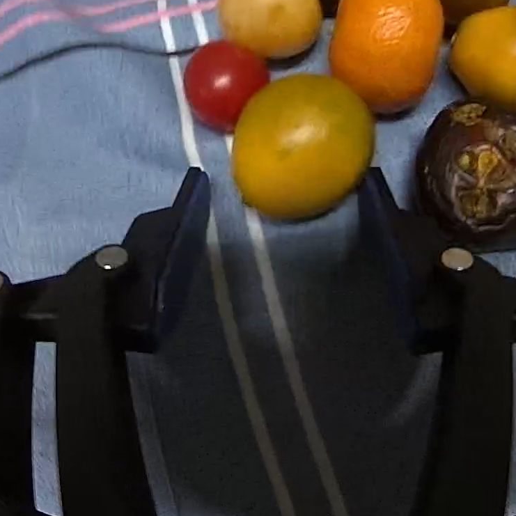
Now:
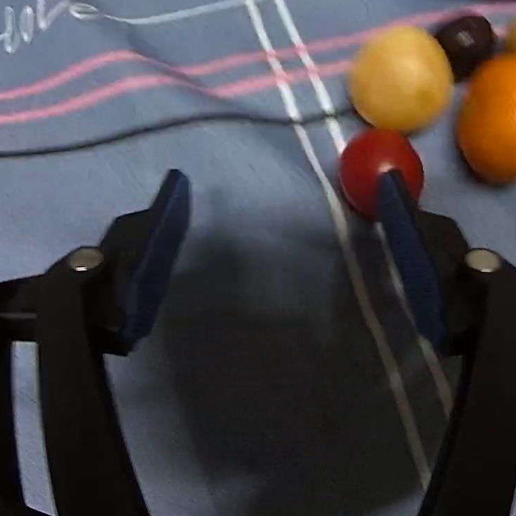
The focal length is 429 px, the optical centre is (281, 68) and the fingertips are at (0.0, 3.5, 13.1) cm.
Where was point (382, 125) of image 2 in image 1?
[233, 42]
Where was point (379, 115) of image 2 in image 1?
[231, 31]
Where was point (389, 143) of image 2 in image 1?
[230, 56]
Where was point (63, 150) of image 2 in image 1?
out of view
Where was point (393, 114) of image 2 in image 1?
[244, 29]
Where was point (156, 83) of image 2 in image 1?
[48, 19]
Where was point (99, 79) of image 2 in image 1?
[8, 20]
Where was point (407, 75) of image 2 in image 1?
out of view
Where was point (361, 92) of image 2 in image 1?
[221, 12]
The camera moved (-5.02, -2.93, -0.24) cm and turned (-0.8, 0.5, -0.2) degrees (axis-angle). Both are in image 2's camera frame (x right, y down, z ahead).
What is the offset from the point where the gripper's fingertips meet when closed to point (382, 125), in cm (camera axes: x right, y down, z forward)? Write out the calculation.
Match in image 1: (233, 42)
Lens distortion: small
With the camera's turn undone = (233, 42) rotated by (0.8, -0.5, 0.2) degrees = (229, 36)
Shift in x = 229 - 382 = -153 px
Pixels from centre = 229 - 281 = -52 px
Depth = (focal length × move right - pixels from centre × move ahead) / shift = (429 × (-5.02) - (-52) × (-0.24)) / (-153) = (-2153.58 - 12.48) / (-153) = -2166.06 / (-153) = 14.2 cm
Right of the camera = (x - centre x) × depth / focal length = (382 - 281) × 14.2 / 429 = 3.3 cm
Down from the camera = (y - centre y) × depth / focal length = (125 - 68) × 14.2 / 429 = 1.9 cm
From the fingertips = (right, down, depth) - fingertips = (3.3, 1.9, 14.2) - (0.0, 3.5, 13.1) = (3.3, -1.6, 1.1) cm
Would closing now pinch that exact spot? maybe
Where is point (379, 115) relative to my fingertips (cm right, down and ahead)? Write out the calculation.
Match in image 1: (231, 31)
Lens distortion: small
With the camera's turn undone = (231, 31) rotated by (0.8, -0.5, 0.2) degrees = (227, 25)
Shift in x = 227 - 379 = -152 px
Pixels from centre = 227 - 281 = -54 px
Depth = (focal length × move right - pixels from centre × move ahead) / shift = (429 × (-5.02) - (-54) × (-0.24)) / (-152) = (-2153.58 - 12.96) / (-152) = -2166.54 / (-152) = 14.3 cm
Right of the camera = (x - centre x) × depth / focal length = (379 - 281) × 14.3 / 429 = 3.3 cm
Down from the camera = (y - centre y) × depth / focal length = (115 - 68) × 14.3 / 429 = 1.6 cm
From the fingertips = (right, down, depth) - fingertips = (3.3, 1.6, 14.3) - (0.0, 3.5, 13.1) = (3.3, -1.9, 1.2) cm
Would closing now pinch that exact spot? no
